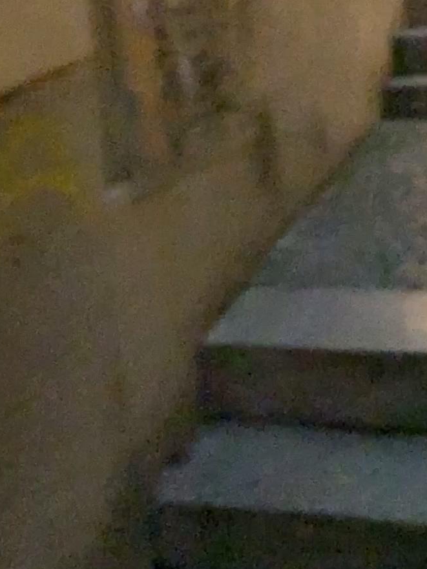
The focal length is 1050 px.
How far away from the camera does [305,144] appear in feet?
11.4

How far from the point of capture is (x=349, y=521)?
1882mm

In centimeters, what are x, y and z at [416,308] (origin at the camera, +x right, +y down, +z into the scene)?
(45, 5, 232)

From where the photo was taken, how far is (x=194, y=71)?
2.43 metres

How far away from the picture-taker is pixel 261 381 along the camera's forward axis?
7.07ft

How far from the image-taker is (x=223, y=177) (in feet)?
8.78

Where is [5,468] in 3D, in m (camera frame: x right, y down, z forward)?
(-0.31, 0.27, 1.59)

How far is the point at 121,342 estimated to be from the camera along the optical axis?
204cm

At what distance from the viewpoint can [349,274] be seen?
2.59m

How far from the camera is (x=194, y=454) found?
83.4 inches

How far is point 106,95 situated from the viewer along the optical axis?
76.0 inches
